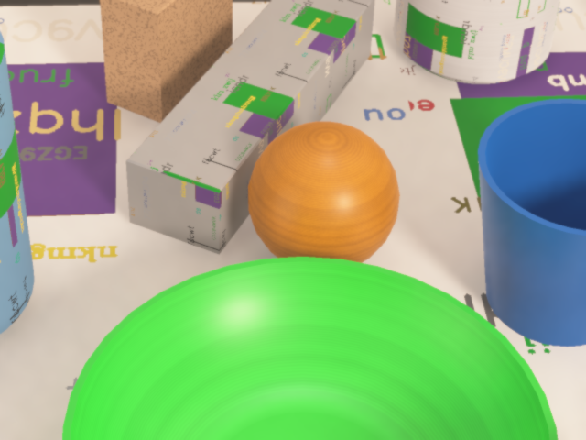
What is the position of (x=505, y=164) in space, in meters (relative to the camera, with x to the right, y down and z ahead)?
(0.092, -0.024, 0.581)

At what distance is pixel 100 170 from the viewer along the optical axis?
0.652 meters

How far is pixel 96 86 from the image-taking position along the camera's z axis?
70.1 cm

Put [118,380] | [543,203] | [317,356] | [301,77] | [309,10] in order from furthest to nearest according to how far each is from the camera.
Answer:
[309,10], [301,77], [543,203], [317,356], [118,380]

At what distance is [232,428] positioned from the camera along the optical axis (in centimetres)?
53.1

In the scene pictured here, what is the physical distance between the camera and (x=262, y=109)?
62.9 centimetres

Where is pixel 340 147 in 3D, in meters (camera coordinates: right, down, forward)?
(0.020, -0.031, 0.566)

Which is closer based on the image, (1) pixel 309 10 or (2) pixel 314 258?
(2) pixel 314 258

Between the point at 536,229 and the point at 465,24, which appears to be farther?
the point at 465,24

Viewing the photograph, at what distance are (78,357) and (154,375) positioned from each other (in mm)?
49

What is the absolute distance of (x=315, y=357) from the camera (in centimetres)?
55.0

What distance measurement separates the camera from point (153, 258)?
0.607m

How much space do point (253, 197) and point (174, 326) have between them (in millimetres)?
74

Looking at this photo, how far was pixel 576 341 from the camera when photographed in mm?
573

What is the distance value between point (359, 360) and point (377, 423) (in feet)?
0.091

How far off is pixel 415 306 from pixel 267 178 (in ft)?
0.276

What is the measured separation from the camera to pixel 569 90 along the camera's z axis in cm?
71.4
